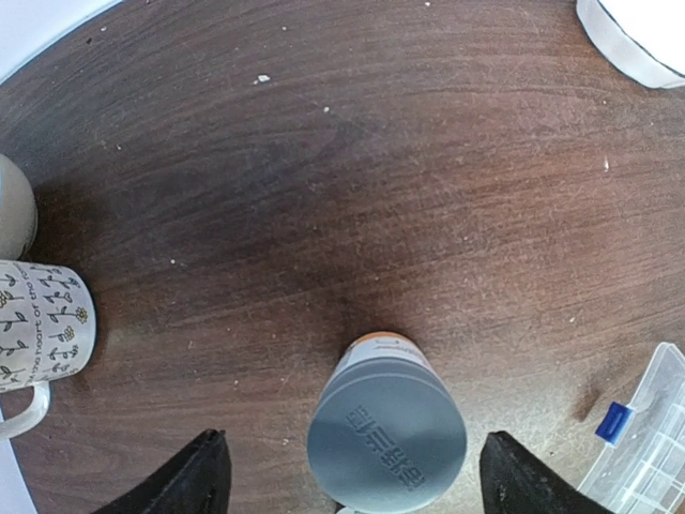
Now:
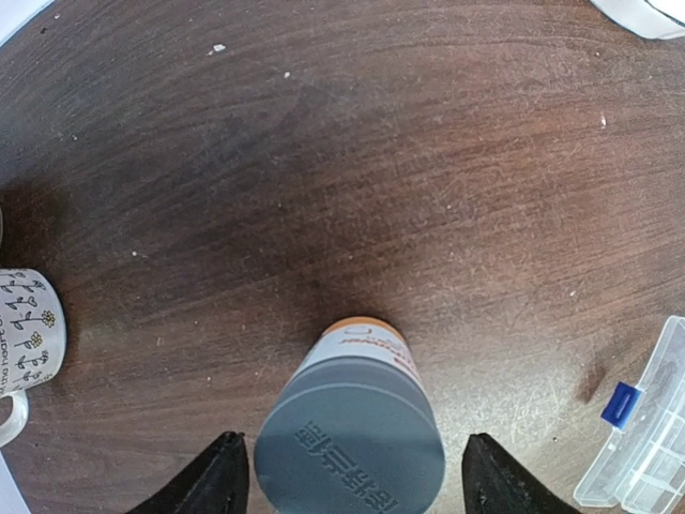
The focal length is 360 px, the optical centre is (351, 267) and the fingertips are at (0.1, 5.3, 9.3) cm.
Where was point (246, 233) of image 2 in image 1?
[283, 251]
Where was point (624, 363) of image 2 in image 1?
[618, 385]
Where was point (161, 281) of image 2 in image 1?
[197, 288]
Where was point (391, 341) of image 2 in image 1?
[415, 350]
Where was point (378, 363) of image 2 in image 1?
[411, 363]
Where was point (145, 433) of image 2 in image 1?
[166, 431]
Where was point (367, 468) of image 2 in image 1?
[403, 447]
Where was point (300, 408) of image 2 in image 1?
[350, 394]
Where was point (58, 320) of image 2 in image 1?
[90, 318]
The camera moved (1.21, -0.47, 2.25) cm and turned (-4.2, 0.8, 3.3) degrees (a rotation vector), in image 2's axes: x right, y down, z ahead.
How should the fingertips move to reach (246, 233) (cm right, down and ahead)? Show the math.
Match in image 1: (283, 251)
Lens distortion: small
With the camera's turn undone = (283, 251) rotated by (4.2, -0.8, -3.3) degrees = (276, 228)
Shift in x = 276 − 246 = 30 px
Pixels from centre = 276 − 351 = -75 px
Depth = (focal length × move right − pixels from centre × move ahead) ÷ shift = (360 × 1.21 − (-75) × 2.25) ÷ 30 = (435.6 − (-168.75)) ÷ 30 = 604.35 ÷ 30 = 20.1 cm
Right of the camera ≈ -6.1 cm
Down from the camera ≈ -1.9 cm
From the fingertips = (right, down, depth) − fingertips = (-6.1, -1.9, 20.1) − (0.1, 5.3, 9.3) = (-6.2, -7.2, 10.8) cm
If I closed now, would that point be between the fingertips? no
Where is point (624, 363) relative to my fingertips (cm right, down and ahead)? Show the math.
Match in image 1: (618, 385)
Lens distortion: too large to triangulate
Depth ≈ 18.1 cm
Right of the camera ≈ 17.6 cm
Down from the camera ≈ 6.2 cm
From the fingertips = (right, down, depth) − fingertips = (17.6, 6.2, 18.1) − (0.1, 5.3, 9.3) = (17.5, 0.9, 8.8) cm
If I closed now, would that point be between the fingertips? no
